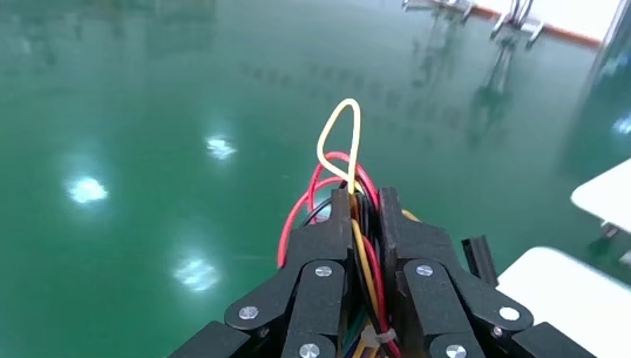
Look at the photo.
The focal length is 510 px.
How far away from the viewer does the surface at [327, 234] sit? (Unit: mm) Roughly 140 mm
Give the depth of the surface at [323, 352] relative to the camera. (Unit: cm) Roughly 9.3 cm
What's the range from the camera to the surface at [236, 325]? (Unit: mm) Roughly 103 mm
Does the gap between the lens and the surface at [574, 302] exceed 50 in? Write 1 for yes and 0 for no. 0
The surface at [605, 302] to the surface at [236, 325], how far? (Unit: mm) Roughly 912 mm
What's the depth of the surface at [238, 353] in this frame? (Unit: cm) Roughly 9.7 cm
